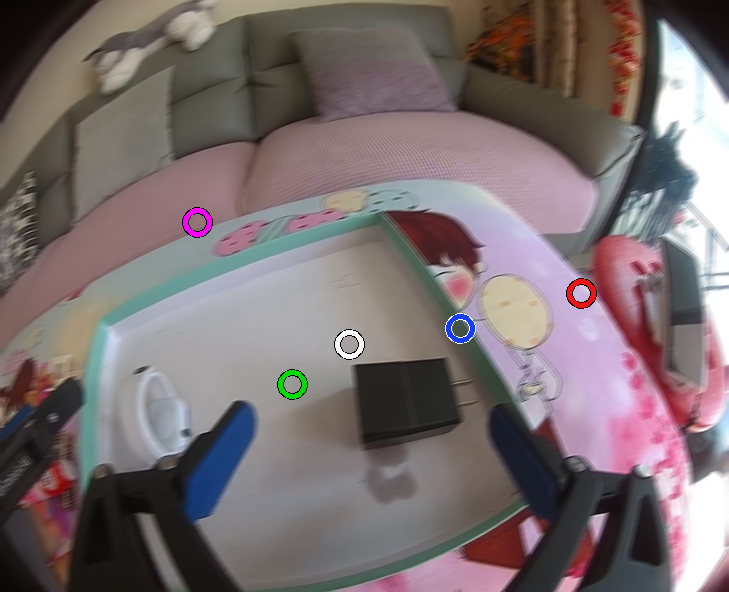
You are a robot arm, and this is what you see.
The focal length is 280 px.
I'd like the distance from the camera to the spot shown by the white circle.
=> approximately 18.6 centimeters
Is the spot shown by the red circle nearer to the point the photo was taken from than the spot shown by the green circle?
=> no
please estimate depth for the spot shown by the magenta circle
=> approximately 35.0 centimeters
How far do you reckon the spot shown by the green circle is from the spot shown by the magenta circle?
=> approximately 33.8 centimeters
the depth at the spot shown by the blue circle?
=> approximately 16.3 centimeters
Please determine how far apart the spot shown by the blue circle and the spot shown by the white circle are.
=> approximately 7.3 centimeters
